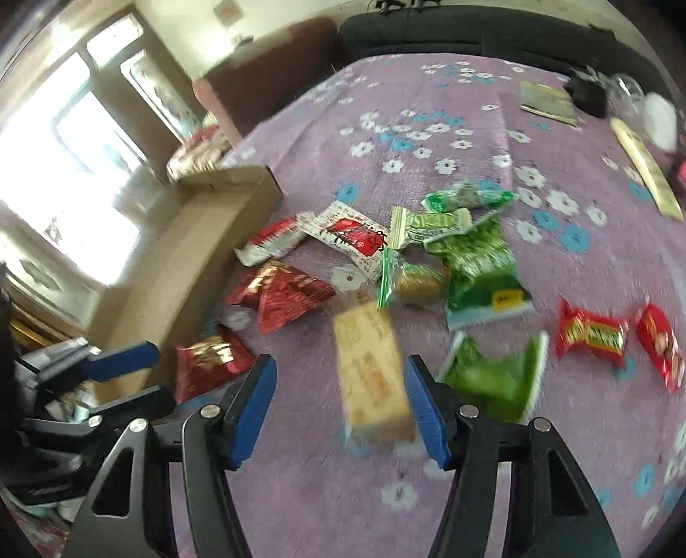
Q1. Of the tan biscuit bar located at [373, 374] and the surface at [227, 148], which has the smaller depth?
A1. the tan biscuit bar located at [373, 374]

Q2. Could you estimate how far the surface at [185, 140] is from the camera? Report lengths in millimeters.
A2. 2250 millimeters

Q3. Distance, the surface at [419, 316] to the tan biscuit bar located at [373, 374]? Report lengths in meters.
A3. 0.044 meters

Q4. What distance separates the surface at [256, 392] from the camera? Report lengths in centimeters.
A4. 8.8 centimeters

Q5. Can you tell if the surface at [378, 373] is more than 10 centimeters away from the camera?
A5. yes

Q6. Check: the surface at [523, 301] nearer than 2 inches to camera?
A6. no

